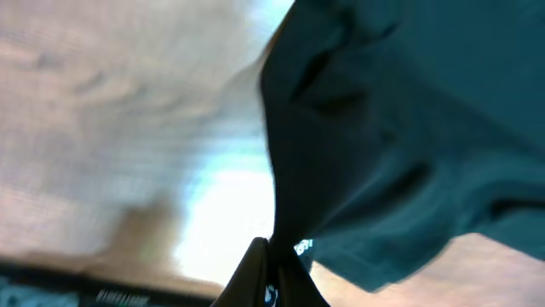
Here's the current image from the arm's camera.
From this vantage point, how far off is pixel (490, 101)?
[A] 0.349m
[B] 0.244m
[B] 0.244m
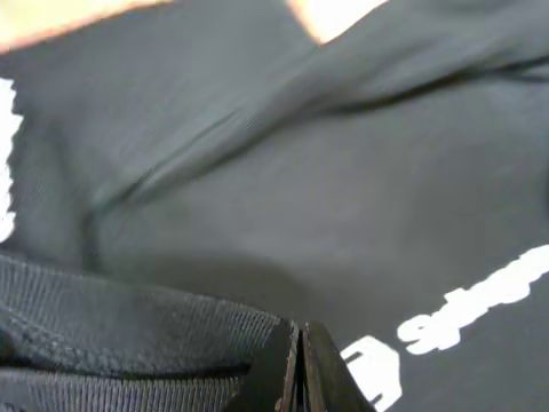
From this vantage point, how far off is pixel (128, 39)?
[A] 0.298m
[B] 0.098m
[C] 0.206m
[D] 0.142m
[D] 0.142m
